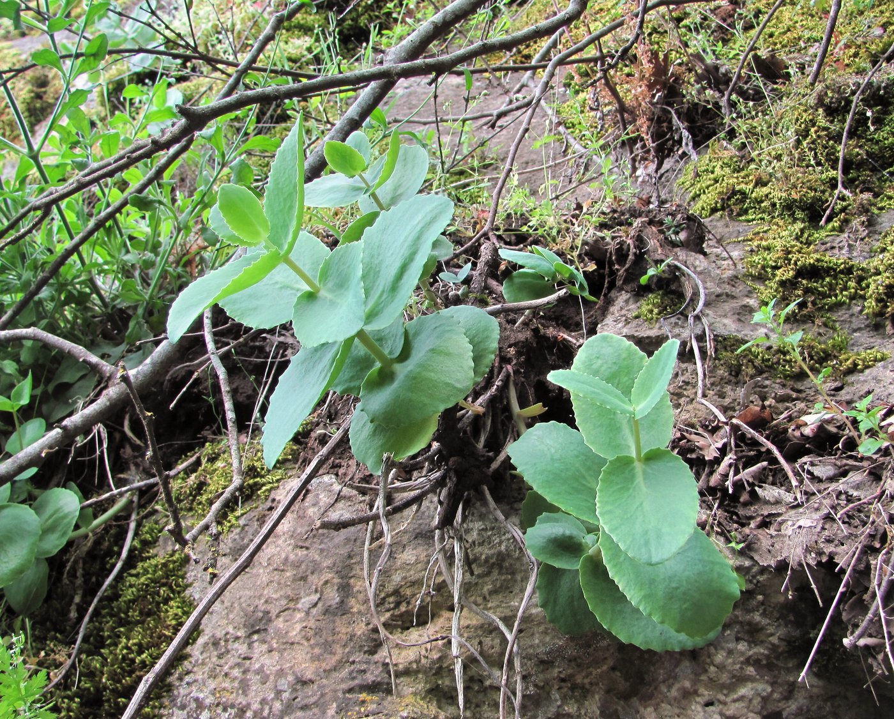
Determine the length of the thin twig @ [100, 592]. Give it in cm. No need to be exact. 13 centimeters.
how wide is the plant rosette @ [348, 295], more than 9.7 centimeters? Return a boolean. True
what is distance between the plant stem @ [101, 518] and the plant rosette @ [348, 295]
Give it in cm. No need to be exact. 29 centimeters.
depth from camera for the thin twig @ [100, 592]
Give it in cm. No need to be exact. 47 centimeters.
